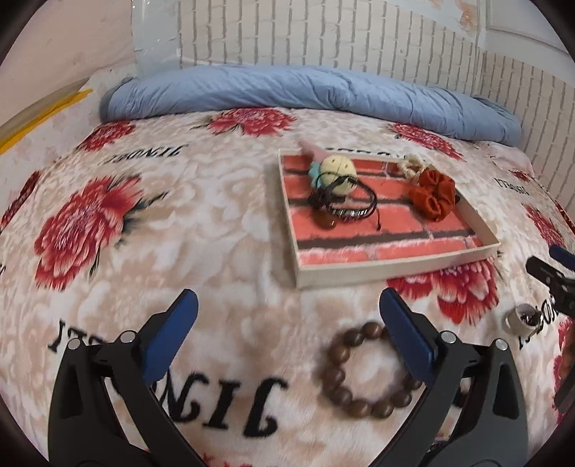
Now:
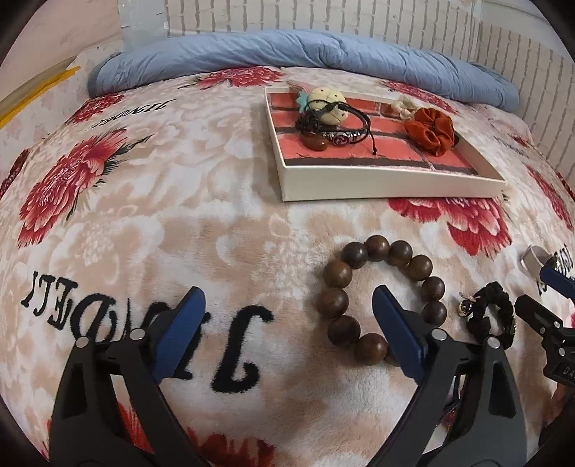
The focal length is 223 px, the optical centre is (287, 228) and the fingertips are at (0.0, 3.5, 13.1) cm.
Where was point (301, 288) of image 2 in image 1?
[310, 362]
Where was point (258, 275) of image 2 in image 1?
[277, 353]
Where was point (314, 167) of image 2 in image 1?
[325, 262]
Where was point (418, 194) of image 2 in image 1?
[414, 272]
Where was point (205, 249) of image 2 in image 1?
[231, 330]
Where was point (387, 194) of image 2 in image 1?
[386, 276]
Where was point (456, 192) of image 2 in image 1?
[451, 264]
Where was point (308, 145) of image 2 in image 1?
[319, 222]
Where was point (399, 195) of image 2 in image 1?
[397, 275]
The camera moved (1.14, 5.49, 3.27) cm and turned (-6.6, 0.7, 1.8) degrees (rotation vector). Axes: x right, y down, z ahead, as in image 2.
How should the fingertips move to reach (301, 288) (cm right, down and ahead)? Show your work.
Same point in image 1: (310, 362)
Lens distortion: too large to triangulate
Depth ~ 14.1 cm
Right of the camera = (x - centre x) * depth / focal length = (301 - 287) * 14.1 / 223 = 0.9 cm
Down from the camera = (y - centre y) * depth / focal length = (288 - 228) * 14.1 / 223 = 3.8 cm
From the fingertips = (right, down, depth) - fingertips = (0.9, 3.8, 14.1) - (0.0, 3.5, 13.1) = (0.9, 0.3, 1.0) cm
Between the fingers? maybe
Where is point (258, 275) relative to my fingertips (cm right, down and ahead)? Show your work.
Same point in image 1: (277, 353)
Lens distortion: too large to triangulate
Depth ~ 14.4 cm
Right of the camera = (x - centre x) * depth / focal length = (258 - 287) * 14.4 / 223 = -1.9 cm
Down from the camera = (y - centre y) * depth / focal length = (275 - 228) * 14.4 / 223 = 3.0 cm
From the fingertips = (right, down, depth) - fingertips = (-1.9, 3.0, 14.4) - (0.0, 3.5, 13.1) = (-1.9, -0.5, 1.3) cm
Between the fingers? maybe
